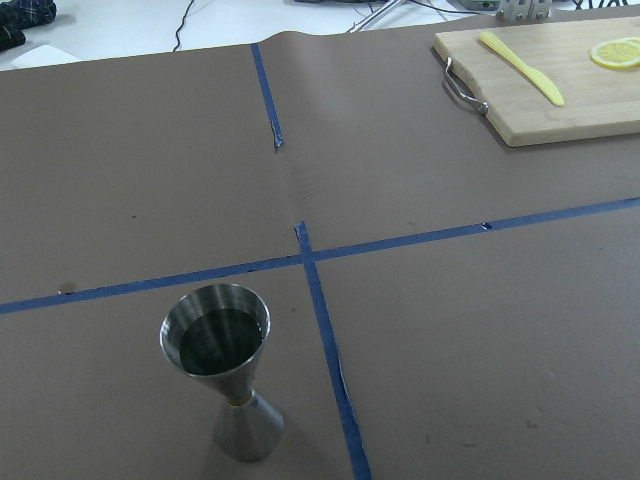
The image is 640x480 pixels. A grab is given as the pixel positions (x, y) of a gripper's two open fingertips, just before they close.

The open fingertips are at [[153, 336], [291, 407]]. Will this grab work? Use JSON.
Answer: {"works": true}

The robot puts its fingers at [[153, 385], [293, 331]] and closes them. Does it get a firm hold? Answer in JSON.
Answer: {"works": true}

